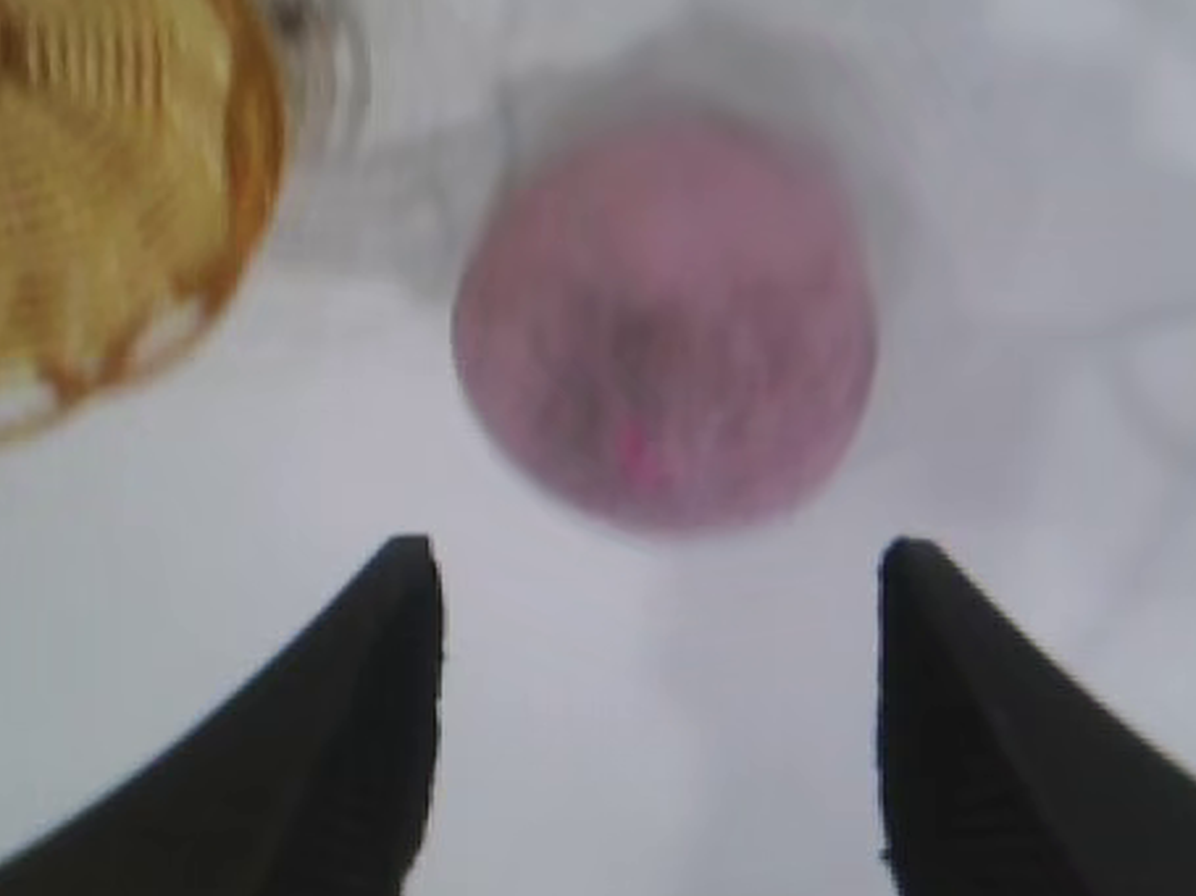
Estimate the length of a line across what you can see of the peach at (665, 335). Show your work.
Real size ≈ 6.6 cm
Edges: (665, 114), (665, 532)
Size in pixels = 532 − 114 = 418 px
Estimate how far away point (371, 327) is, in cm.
23.7
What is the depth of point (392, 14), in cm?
21.1
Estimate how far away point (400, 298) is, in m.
0.232
